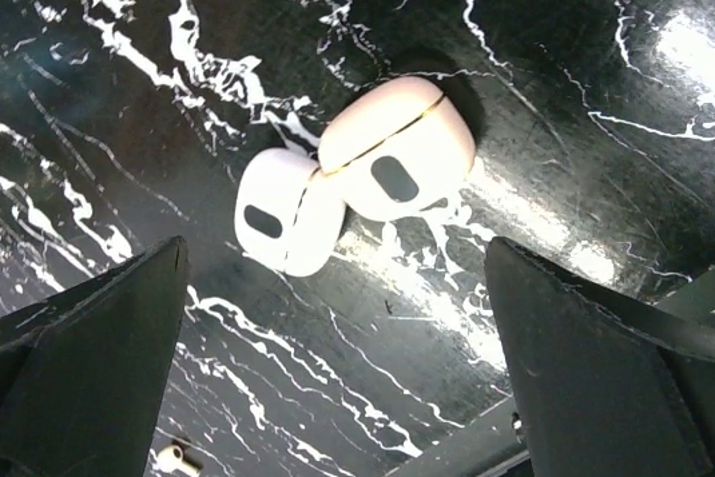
1. depth of the charging case at [397, 150]
Looks like 17.5 cm.
2. Before I do anything, I need to know how wide the charging case at [397, 150] is.
That'd be about 5.0 cm.
